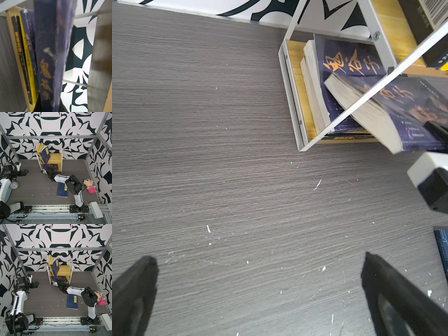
Query: Where's the floppy purple-blue paperback book near (409, 109) relative to the claw, left or right?
Result: right
Query: find the forward offset of the floppy purple-blue paperback book near (409, 109) from the fingertips along the approach axis
Give it in inches.
Result: 8.6
